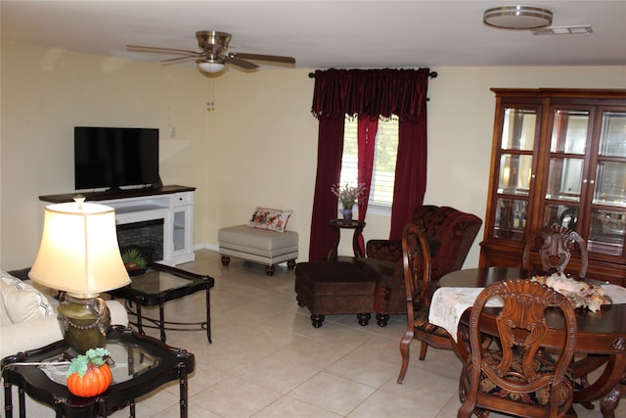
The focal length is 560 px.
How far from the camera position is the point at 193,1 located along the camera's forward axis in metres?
3.16

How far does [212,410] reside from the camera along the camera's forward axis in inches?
132

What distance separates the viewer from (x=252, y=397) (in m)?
3.53

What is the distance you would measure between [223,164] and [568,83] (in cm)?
416

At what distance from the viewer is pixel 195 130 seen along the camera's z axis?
7.11m

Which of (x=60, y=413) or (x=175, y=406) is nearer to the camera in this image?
(x=60, y=413)

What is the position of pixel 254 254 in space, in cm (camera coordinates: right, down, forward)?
(-66, 51, 633)

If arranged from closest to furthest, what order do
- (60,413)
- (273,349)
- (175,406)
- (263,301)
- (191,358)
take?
(60,413), (191,358), (175,406), (273,349), (263,301)

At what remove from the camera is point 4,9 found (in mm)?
3580

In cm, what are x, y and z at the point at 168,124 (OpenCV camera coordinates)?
(-175, -102, 675)

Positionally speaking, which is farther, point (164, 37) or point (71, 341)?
point (164, 37)

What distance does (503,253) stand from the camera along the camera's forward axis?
4.96m

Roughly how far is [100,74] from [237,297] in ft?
9.12

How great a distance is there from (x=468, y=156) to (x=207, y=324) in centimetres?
301

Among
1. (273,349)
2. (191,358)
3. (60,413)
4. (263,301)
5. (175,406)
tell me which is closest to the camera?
(60,413)

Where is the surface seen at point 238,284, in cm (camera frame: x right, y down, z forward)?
(-79, 80, 592)

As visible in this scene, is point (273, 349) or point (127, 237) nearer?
point (273, 349)

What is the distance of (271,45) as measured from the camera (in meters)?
4.58

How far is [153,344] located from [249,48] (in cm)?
285

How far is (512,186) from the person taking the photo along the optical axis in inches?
197

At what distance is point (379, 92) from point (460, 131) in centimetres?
93

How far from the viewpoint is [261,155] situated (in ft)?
22.6

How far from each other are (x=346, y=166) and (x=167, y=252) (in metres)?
2.29
